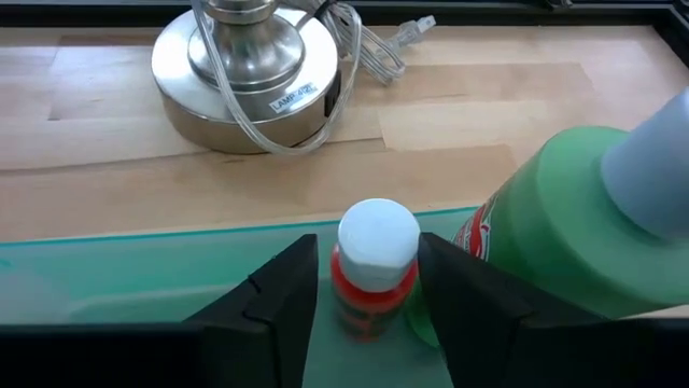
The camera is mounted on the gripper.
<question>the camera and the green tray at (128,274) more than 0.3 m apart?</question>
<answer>No</answer>
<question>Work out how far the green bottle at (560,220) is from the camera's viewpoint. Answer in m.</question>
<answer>0.08 m</answer>
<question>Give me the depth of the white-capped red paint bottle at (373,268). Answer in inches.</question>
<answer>4 in</answer>
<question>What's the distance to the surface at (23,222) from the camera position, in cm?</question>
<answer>20 cm</answer>
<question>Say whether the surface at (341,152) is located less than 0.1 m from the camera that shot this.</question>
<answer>No</answer>
